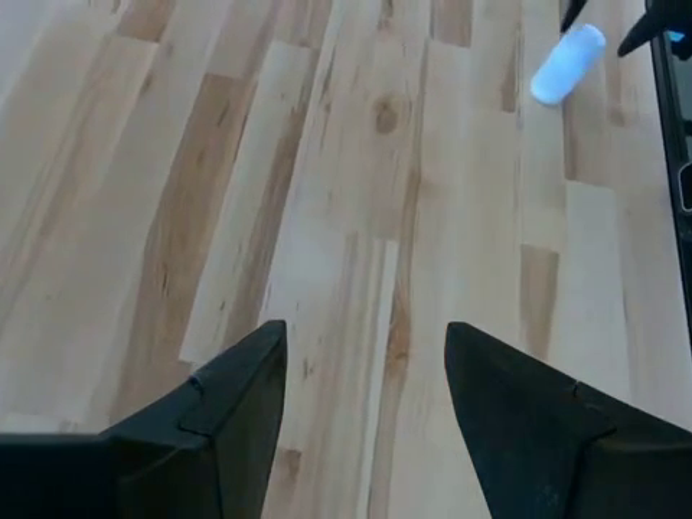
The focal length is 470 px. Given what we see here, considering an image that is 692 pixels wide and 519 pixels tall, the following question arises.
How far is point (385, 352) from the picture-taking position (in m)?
0.318

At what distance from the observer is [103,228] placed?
320 millimetres

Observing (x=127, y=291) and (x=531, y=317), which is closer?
(x=127, y=291)

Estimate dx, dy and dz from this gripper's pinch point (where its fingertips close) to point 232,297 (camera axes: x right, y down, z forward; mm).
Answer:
(-84, 6, 206)

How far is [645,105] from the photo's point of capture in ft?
1.470

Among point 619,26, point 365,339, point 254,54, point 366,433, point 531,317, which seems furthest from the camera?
point 619,26

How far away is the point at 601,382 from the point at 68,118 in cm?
44.1

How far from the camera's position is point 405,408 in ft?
1.005

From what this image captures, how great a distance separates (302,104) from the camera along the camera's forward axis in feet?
1.270

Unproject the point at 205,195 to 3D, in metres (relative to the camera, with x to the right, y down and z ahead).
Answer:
(-0.104, -0.047, 0.342)

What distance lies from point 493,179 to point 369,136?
108 mm

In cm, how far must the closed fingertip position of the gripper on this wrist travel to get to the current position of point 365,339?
21.3

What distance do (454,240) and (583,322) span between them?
0.112 metres

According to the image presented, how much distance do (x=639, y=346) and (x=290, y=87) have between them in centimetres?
34.1

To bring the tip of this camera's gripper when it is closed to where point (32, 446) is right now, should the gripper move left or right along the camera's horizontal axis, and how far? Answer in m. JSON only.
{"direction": "left", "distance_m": 0.030}

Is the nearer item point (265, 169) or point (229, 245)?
point (229, 245)

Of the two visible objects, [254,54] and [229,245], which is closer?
[229,245]

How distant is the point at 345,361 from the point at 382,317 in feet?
0.134

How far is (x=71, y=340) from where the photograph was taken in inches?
11.37

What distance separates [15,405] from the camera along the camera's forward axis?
0.886 ft

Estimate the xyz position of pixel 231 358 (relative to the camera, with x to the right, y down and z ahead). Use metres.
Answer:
(-0.020, 0.018, 0.082)

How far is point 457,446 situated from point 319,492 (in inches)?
3.68

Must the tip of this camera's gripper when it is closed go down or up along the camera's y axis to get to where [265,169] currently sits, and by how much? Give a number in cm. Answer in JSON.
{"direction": "up", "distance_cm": 8.9}

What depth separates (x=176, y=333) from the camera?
30.1cm

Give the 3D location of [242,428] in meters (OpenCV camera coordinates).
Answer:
(-0.015, 0.024, 0.066)

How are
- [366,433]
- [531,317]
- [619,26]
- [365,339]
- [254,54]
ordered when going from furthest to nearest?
[619,26], [254,54], [531,317], [365,339], [366,433]

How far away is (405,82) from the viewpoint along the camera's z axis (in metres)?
0.413
